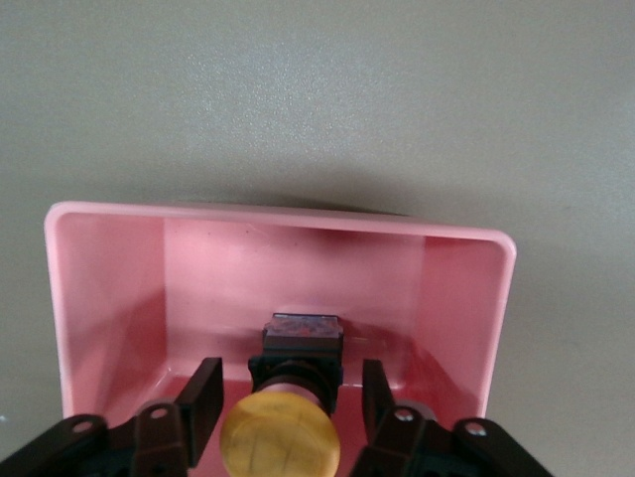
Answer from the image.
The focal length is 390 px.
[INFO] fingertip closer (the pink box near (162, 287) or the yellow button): the yellow button
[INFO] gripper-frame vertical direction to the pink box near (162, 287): up
